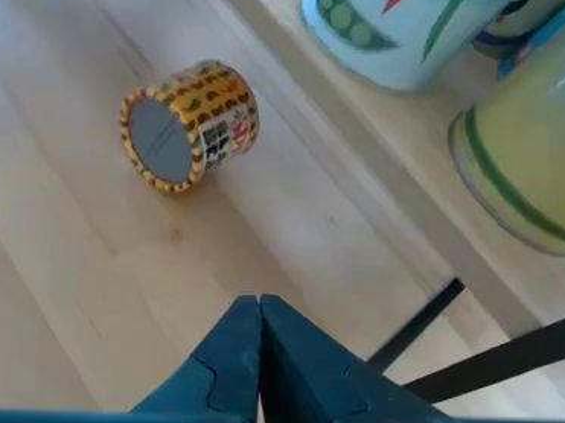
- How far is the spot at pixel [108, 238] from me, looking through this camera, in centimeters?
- about 27.0 centimeters
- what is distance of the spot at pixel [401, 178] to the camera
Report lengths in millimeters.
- about 180 millimeters
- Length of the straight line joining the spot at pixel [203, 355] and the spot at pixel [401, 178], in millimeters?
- about 124 millimeters
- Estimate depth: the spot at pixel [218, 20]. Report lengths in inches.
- about 17.8 inches
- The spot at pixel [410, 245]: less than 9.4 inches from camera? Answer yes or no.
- no
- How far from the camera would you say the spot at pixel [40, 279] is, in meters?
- about 0.237 meters
